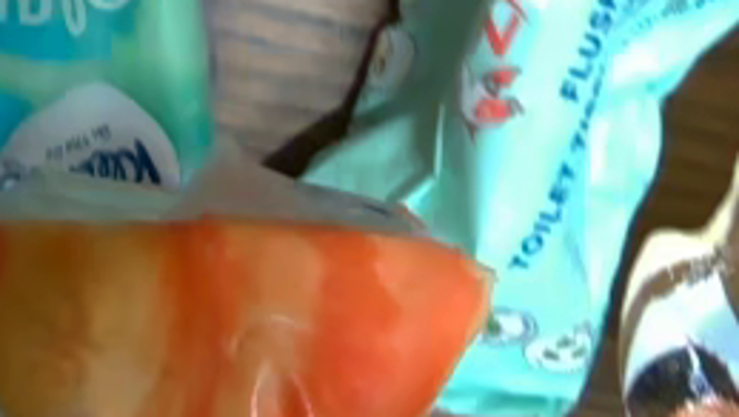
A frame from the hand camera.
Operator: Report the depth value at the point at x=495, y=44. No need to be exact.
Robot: 151 millimeters
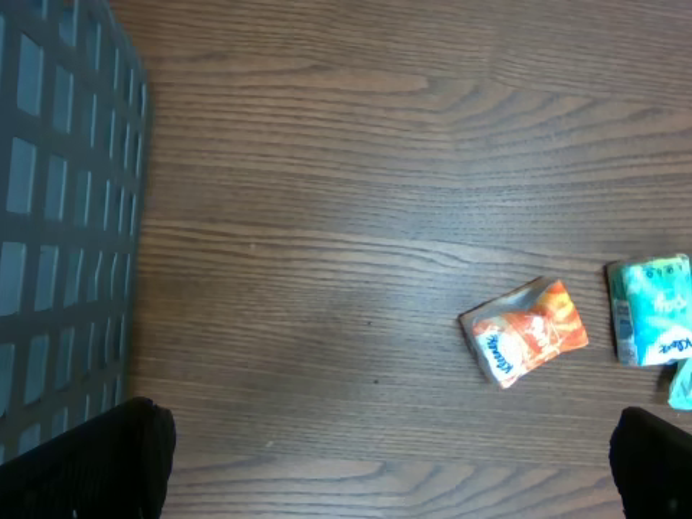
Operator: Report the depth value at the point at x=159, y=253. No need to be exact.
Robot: 341 millimeters
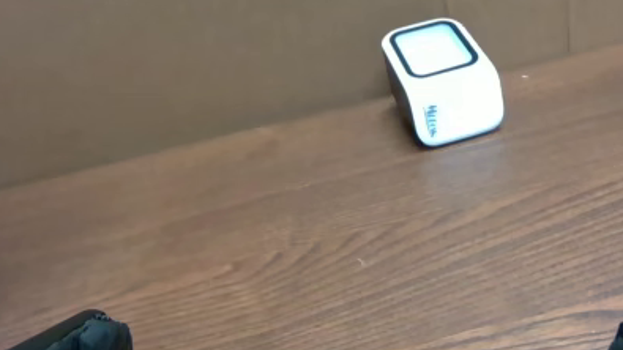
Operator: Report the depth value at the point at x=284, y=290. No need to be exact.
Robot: 371 millimeters
